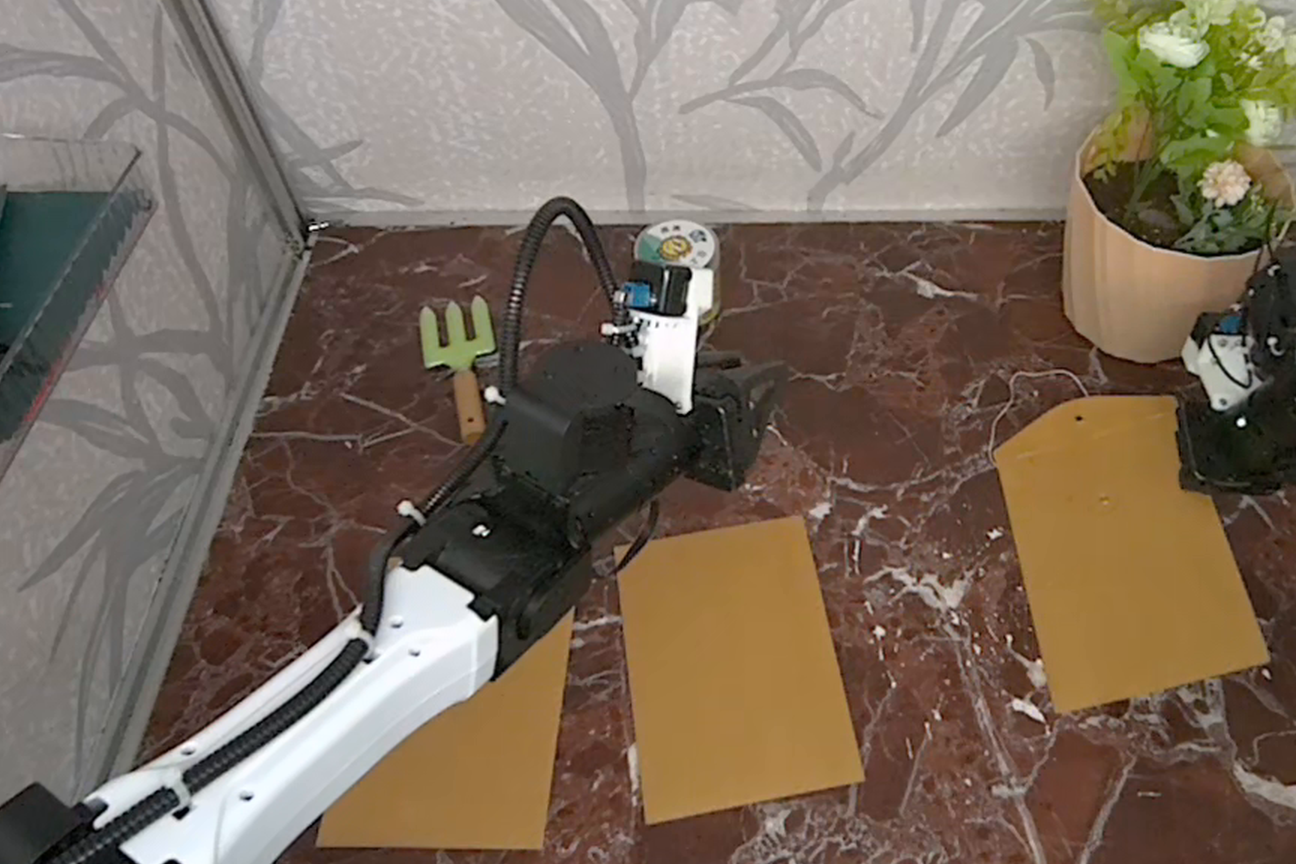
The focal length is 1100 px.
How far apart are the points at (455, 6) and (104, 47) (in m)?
0.300
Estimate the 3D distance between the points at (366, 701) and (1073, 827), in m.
0.566
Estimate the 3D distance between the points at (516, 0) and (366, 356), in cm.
38.4
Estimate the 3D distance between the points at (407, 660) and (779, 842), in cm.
42.2
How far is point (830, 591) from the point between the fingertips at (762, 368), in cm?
26.7
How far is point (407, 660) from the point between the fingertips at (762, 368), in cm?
33.1
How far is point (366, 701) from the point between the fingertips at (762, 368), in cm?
35.8
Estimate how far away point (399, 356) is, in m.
1.114
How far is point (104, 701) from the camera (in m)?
0.933
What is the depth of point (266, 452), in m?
1.047
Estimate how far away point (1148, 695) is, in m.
0.891
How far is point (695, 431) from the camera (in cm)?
68.9
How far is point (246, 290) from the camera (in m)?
1.191
